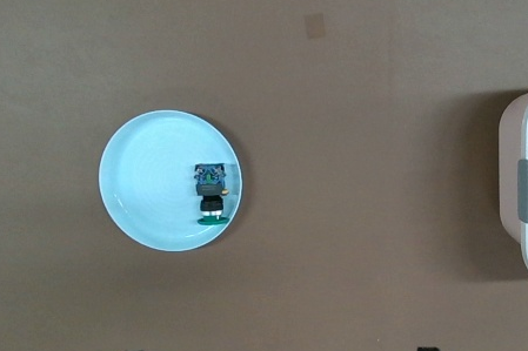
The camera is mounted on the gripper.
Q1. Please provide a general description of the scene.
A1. The photo shows a plain brown surface viewed from above, with a round pale blue plate on the left holding a small figurine with a green base. A pinkish container with a grey part is partly visible at the right edge. Most of the remaining surface is empty.

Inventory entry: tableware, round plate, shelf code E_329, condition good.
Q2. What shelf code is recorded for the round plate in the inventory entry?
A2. The recorded shelf code is E_329.

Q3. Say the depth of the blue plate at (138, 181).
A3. About 601mm.

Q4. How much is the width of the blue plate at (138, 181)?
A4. About 186mm.

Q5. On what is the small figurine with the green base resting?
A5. On a round plate

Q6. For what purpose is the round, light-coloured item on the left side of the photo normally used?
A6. Serving or holding food

